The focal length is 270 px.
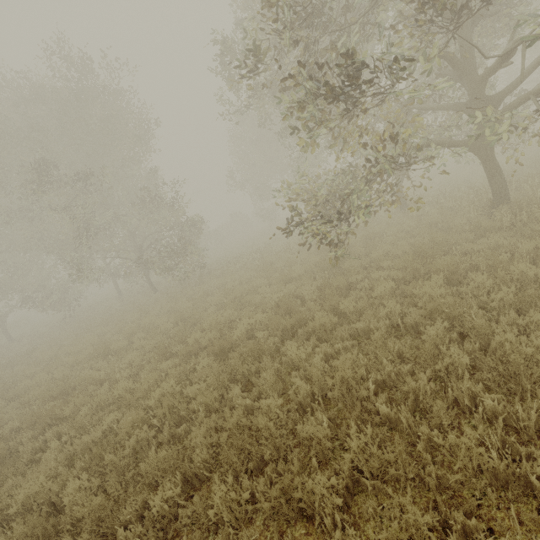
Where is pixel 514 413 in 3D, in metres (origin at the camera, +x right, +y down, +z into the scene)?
(2.81, 1.64, 3.10)

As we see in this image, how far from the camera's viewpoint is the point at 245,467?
3.65 meters

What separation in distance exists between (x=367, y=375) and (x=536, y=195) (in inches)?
353

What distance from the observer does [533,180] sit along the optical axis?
9.52 meters

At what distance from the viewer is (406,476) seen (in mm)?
3012

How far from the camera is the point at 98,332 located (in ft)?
48.8

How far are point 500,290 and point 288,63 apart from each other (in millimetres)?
10646

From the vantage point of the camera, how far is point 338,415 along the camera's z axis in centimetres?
422

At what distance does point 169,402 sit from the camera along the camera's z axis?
531 centimetres

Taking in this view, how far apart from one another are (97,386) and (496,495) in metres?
9.50

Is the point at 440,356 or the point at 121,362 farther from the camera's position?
the point at 121,362

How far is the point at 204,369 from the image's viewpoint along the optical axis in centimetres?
651

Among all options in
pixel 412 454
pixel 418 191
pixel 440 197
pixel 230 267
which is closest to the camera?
pixel 412 454

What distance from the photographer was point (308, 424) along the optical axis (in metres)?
4.04

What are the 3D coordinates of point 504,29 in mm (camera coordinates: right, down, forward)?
(7188, -7369, 8289)

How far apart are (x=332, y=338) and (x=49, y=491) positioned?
5.74 metres

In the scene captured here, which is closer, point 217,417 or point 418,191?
point 217,417

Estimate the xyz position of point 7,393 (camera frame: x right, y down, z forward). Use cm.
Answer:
(-989, 465, 1016)

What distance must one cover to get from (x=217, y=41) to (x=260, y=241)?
16.7 metres

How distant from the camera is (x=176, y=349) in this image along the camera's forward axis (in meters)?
8.42

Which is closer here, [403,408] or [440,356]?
[403,408]

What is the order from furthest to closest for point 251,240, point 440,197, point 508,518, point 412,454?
point 251,240 > point 440,197 > point 412,454 > point 508,518

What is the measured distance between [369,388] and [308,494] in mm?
1864
